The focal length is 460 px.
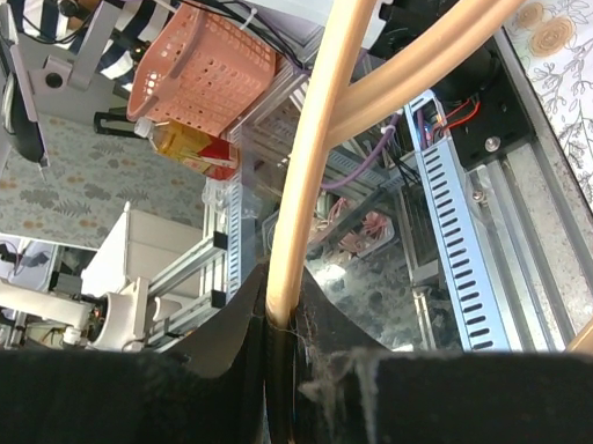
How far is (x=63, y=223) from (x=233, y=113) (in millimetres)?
1405

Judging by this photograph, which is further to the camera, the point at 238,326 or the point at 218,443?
the point at 238,326

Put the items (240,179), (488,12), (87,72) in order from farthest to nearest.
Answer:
1. (240,179)
2. (87,72)
3. (488,12)

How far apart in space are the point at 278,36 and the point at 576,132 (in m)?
0.509

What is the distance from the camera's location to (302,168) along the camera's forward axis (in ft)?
0.298

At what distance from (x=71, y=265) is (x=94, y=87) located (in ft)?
3.301

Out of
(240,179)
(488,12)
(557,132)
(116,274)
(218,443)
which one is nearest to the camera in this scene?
(218,443)

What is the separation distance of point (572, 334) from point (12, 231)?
2.008m

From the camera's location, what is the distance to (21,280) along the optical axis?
8.768ft

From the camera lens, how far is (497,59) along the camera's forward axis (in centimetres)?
44.7

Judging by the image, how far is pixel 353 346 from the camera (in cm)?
8.1

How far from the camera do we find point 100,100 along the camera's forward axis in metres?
2.366

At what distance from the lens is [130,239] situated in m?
1.400

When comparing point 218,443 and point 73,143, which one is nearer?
point 218,443

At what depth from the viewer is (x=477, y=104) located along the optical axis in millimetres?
447

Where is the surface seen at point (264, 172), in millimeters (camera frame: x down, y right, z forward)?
(-92, -60, 846)

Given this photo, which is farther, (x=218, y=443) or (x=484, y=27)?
(x=484, y=27)

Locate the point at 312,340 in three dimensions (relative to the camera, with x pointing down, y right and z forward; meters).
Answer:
(0.022, 0.003, 0.084)

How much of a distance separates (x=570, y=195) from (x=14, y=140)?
1.844ft

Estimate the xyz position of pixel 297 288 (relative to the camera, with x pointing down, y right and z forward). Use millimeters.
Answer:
(15, 0, 104)

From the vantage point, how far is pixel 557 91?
402 millimetres

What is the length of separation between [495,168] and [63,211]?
76.89 inches

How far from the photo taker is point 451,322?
0.431 metres
